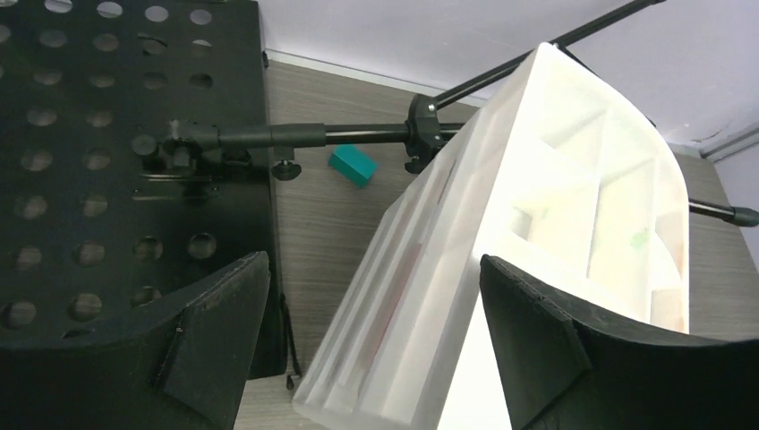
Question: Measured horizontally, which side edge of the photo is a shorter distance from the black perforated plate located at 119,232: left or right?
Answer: Left

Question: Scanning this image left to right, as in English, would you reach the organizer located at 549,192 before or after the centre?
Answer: After

